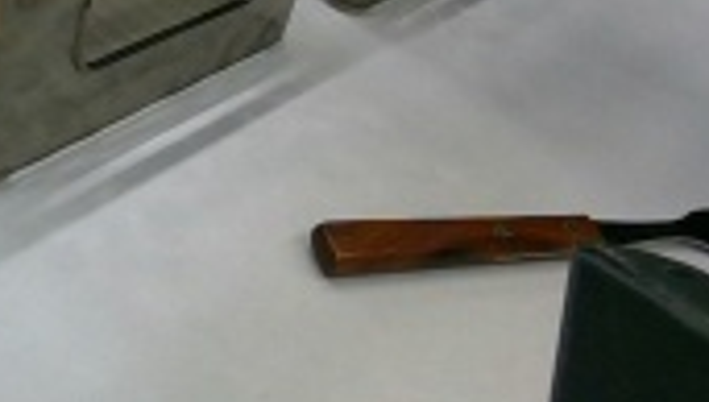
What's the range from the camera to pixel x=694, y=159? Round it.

Roughly 0.38 m.

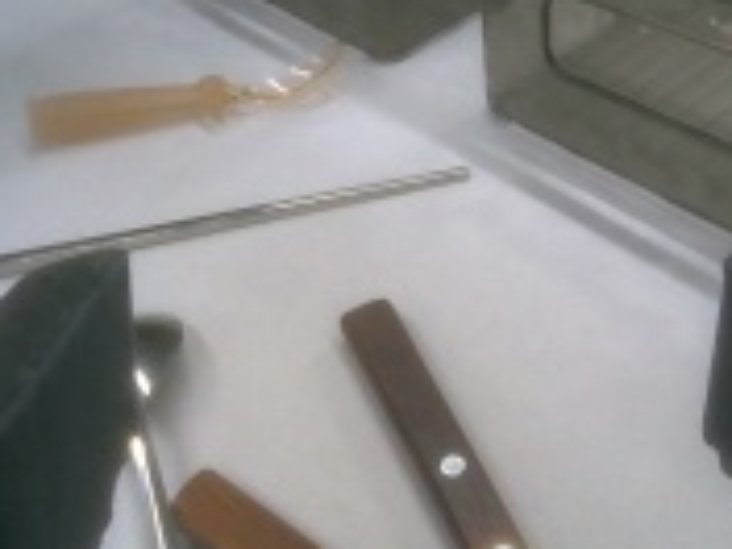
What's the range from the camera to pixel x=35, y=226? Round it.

Roughly 0.32 m.

